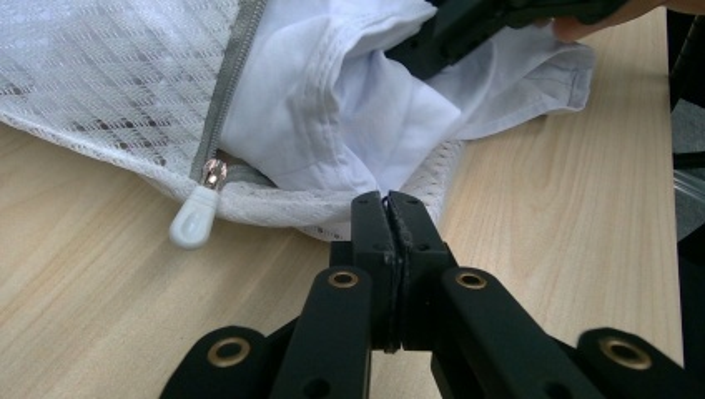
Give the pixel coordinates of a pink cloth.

I don't see any pink cloth in this image.

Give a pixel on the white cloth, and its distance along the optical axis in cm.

(333, 107), 10 centimeters

